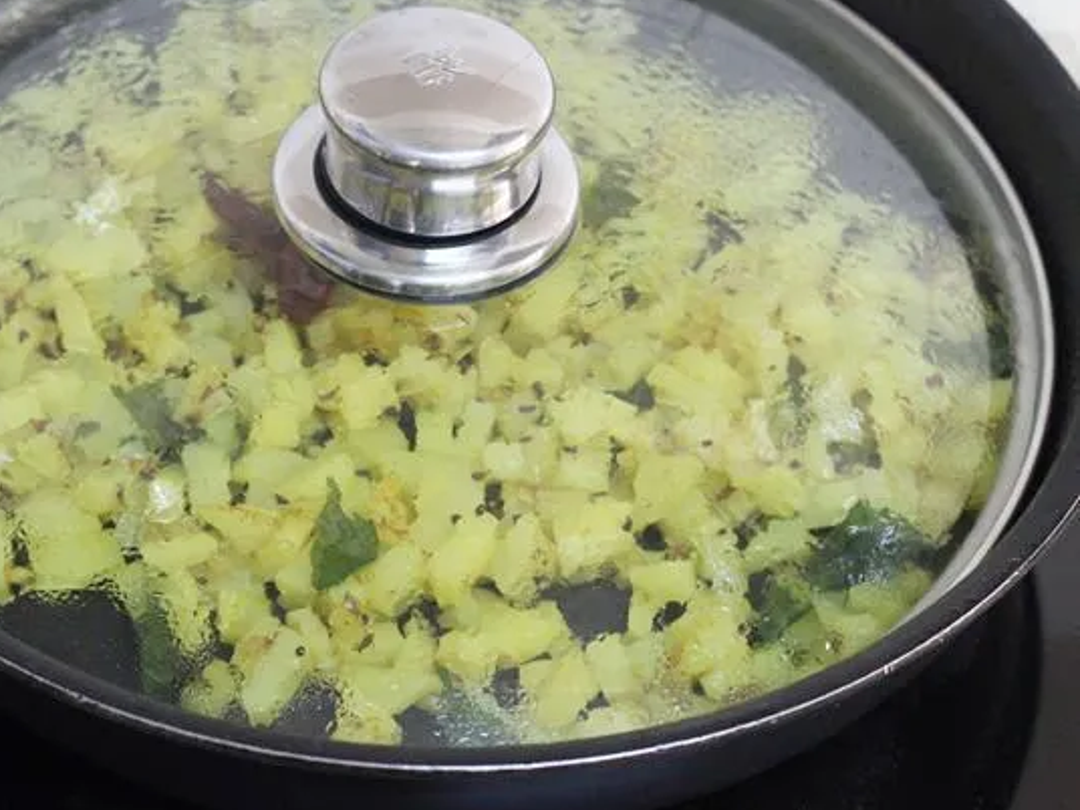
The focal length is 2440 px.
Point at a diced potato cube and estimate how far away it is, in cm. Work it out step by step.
Position in the image: (389, 686)
Endpoints: (339, 682), (442, 690)
Size in pixels = √((442 − 339)² + (690 − 682)²) = 103 px
Real size ≈ 1.8 cm
Distance = focal length × real size ÷ size in pixels = 2440 × 1.8 ÷ 103 = 42.6 cm
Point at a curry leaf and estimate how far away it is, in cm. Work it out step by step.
Position in the image: (865, 549)
Endpoints: (806, 565), (923, 534)
Size in pixels = √((923 − 806)² + (565 − 534)²) = 121 px
Real size ≈ 2.2 cm
Distance = focal length × real size ÷ size in pixels = 2440 × 2.2 ÷ 121 = 44.4 cm
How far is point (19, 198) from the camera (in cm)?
48.0
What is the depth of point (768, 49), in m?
0.517
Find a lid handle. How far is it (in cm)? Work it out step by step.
Position in the image: (430, 160)
Endpoints: (337, 277), (526, 43)
Size in pixels = √((526 − 337)² + (277 − 43)²) = 301 px
Real size ≈ 5.6 cm
Distance = focal length × real size ÷ size in pixels = 2440 × 5.6 ÷ 301 = 45.4 cm
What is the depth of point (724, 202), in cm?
48.5
